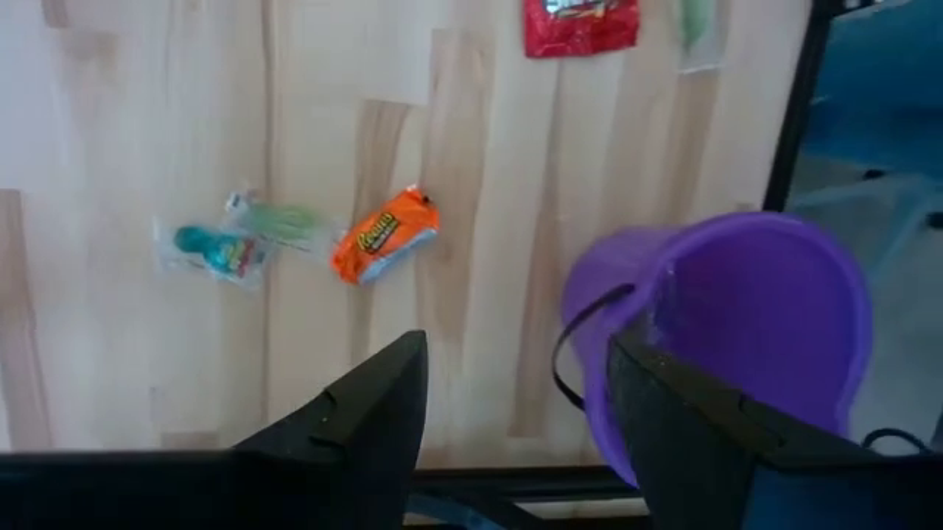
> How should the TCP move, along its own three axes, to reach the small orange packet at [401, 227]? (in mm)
left by 60, down by 27 and forward by 213
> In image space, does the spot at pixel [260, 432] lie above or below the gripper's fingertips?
below
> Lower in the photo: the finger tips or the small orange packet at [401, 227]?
the finger tips
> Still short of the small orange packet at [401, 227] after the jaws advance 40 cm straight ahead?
no
